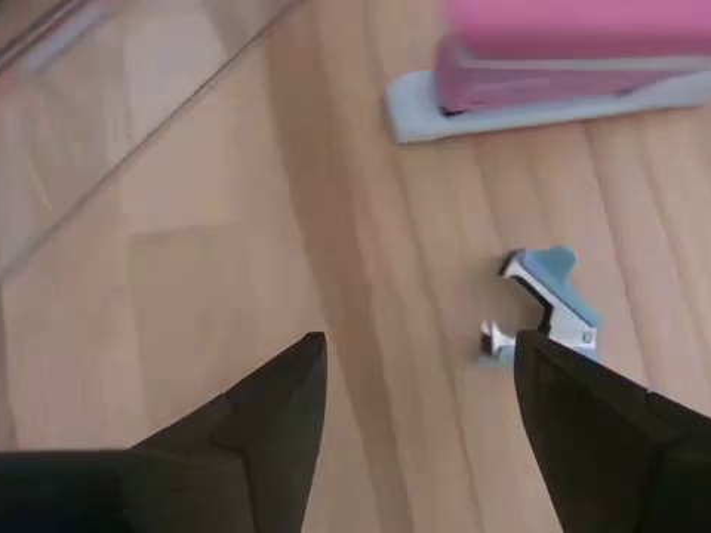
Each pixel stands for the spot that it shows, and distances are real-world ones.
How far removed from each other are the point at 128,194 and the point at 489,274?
155 millimetres

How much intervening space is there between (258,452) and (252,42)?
0.202 metres

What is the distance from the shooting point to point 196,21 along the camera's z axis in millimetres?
216

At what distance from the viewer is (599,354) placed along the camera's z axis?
20.6 cm

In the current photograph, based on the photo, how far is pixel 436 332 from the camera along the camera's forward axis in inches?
7.93

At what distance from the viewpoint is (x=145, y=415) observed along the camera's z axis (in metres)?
0.186

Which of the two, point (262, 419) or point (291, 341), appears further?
point (291, 341)

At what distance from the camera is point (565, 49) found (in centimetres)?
15.4

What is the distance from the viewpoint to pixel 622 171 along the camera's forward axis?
22.3cm

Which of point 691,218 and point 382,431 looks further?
point 691,218

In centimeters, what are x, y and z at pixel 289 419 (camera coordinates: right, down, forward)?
(-1.0, 2.3, 7.3)

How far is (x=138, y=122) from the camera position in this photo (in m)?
0.206

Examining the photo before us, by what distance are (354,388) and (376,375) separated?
0.41 inches

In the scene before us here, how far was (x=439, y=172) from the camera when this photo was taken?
214 mm

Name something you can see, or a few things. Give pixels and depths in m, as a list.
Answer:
- pink stapler (606, 59): 0.166 m

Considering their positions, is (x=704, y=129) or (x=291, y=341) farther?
(x=704, y=129)

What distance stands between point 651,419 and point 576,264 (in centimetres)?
16.2

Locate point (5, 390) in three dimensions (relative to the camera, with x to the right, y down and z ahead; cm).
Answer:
(-13.0, 4.6, 18.3)
